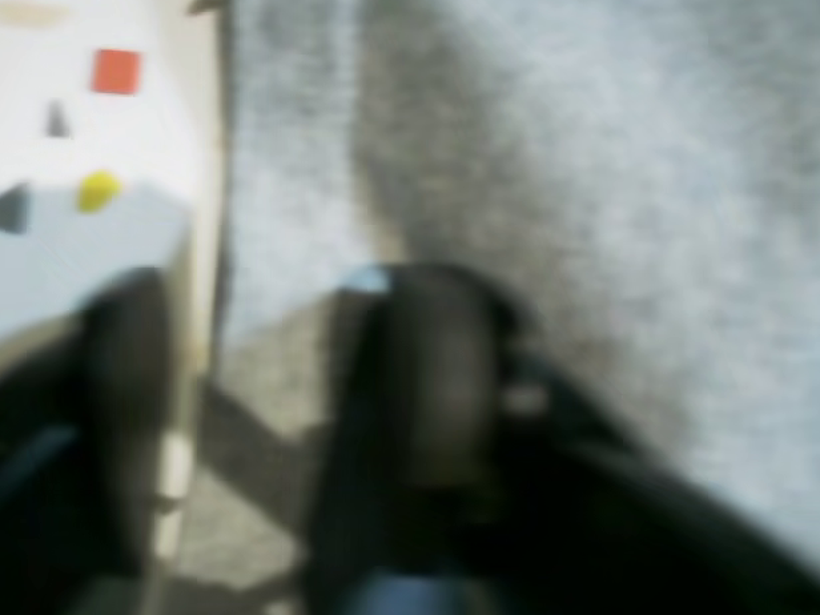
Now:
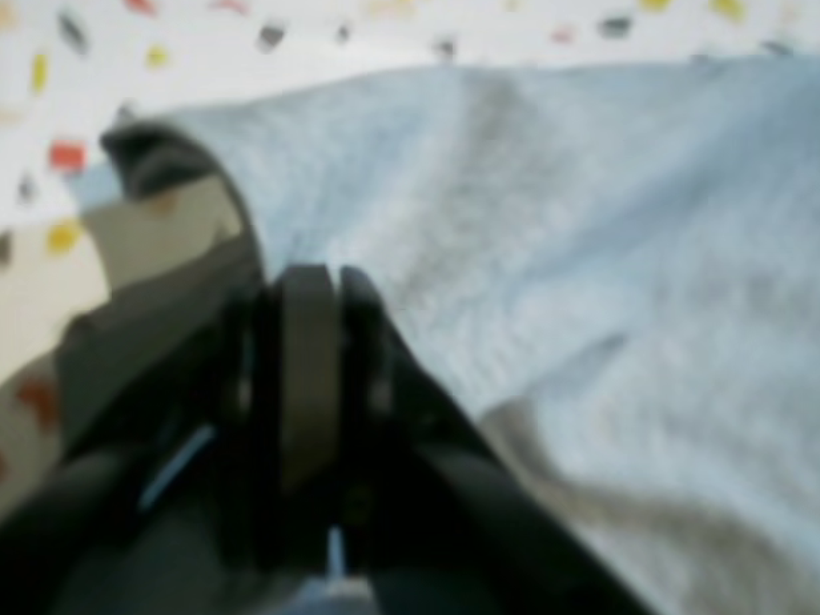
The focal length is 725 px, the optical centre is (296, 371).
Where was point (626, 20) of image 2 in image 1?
out of view
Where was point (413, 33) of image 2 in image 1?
out of view
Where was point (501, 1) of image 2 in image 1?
out of view
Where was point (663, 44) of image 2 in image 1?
out of view
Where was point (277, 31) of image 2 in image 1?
out of view
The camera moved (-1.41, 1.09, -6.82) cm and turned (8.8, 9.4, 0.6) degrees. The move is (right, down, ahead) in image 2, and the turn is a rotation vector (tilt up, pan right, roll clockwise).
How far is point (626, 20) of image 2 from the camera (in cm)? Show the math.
Same point in image 1: out of view, so can't triangulate
Depth by eye ≈ 22.3 cm
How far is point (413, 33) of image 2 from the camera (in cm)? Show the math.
Same point in image 1: out of view, so can't triangulate
Depth by eye ≈ 21.0 cm
